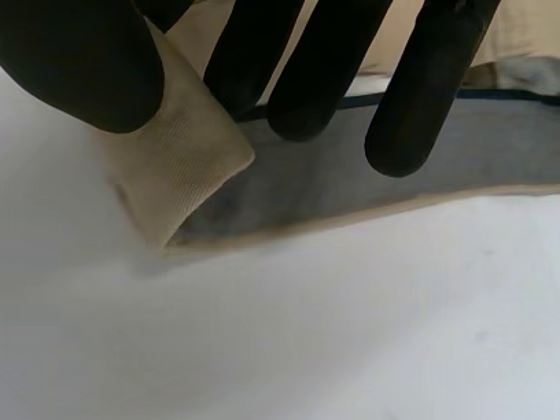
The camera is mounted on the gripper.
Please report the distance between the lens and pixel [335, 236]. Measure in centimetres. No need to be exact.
Close to 20 cm.
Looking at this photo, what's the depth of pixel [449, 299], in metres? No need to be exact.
About 0.22 m.
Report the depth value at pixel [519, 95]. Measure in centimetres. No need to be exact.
It's roughly 26 cm from the lens.
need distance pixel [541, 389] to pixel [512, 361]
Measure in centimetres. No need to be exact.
Close to 2 cm.
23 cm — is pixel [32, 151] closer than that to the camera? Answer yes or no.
Yes.
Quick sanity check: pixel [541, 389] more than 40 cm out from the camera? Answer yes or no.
No.
